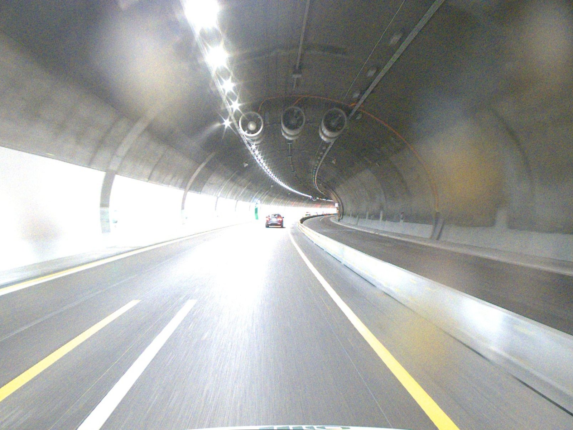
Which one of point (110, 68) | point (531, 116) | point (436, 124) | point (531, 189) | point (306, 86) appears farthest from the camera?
point (306, 86)

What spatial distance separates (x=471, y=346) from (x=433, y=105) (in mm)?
20913

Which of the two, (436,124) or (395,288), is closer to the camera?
(395,288)

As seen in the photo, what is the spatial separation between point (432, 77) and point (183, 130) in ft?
46.0

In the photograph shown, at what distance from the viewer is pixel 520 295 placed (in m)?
11.2

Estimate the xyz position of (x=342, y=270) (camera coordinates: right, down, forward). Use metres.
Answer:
(1.52, 1.42, 15.65)

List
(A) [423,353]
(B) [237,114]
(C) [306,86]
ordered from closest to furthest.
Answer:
(A) [423,353], (C) [306,86], (B) [237,114]

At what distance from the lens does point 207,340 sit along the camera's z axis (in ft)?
22.6

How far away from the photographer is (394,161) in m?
40.9

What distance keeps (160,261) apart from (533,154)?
1368 centimetres

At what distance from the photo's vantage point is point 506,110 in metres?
21.0

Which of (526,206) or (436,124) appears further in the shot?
(436,124)

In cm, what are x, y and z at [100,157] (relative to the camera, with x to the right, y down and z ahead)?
(-718, -212, 2223)

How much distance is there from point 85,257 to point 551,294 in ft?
44.9

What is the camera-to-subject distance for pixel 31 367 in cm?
560

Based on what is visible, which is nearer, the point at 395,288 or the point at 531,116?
the point at 395,288

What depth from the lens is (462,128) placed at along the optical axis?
25732mm

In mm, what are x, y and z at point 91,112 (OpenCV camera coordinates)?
(-6345, -3184, 18706)

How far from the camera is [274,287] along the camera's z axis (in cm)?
1204

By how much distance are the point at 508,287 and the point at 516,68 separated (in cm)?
892

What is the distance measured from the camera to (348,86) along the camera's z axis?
1199 inches

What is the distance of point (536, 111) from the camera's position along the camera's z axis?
19343 mm

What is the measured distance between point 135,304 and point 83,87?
952 cm
